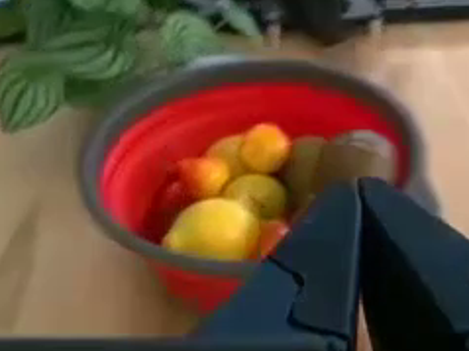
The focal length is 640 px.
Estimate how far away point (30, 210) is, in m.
0.447
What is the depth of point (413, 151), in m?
0.370
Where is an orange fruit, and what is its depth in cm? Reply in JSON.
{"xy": [263, 146], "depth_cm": 40.7}
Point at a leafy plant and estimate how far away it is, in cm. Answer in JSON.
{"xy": [110, 30], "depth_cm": 48.6}
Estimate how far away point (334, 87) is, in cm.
44.7
